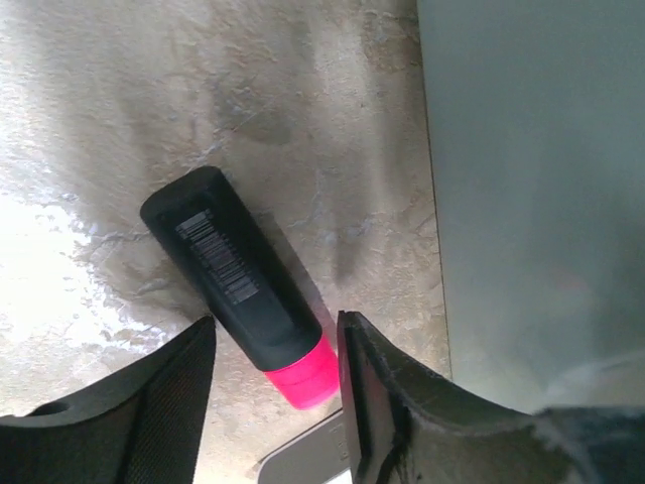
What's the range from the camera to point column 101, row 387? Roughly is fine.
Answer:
Around 8 cm
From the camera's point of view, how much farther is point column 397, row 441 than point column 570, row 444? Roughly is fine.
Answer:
Around 4 cm
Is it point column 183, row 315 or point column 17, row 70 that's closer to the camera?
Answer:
Point column 17, row 70
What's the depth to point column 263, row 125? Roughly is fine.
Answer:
Around 12 cm
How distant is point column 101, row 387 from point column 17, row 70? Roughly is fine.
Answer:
Around 7 cm
